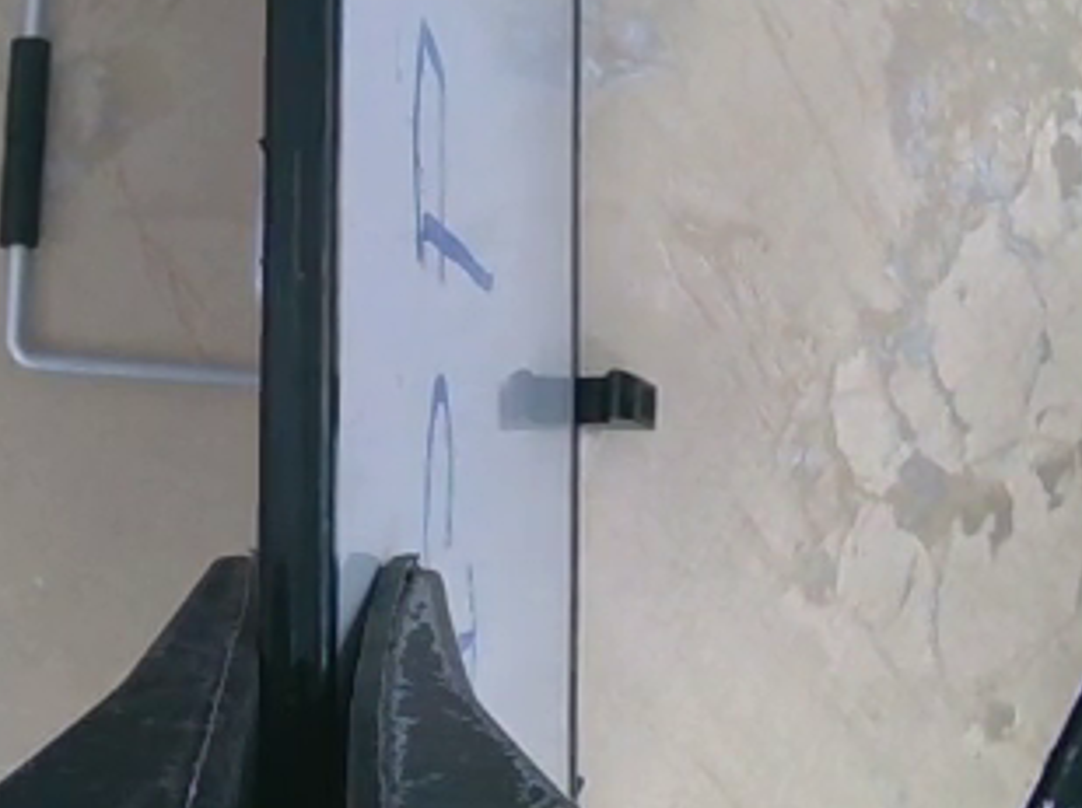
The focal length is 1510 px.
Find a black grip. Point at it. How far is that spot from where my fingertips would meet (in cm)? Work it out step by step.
Where the fingertips would meet: pixel (320, 597), depth ≈ 14.8 cm
Black grip: pixel (22, 187), depth ≈ 37.8 cm
Ahead = object depth − fingertip depth = 37.8 − 14.8 = 23.0 cm
Right of the fingertips ≈ -8.7 cm
Down from the fingertips ≈ -6.5 cm
Straight-line distance = √(ahead² + right² + down²) = √(23.0² + (-8.7)² + (-6.5)²) = 25.4 cm
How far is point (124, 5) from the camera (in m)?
0.39
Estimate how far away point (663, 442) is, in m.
0.44
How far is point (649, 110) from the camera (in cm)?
44.7
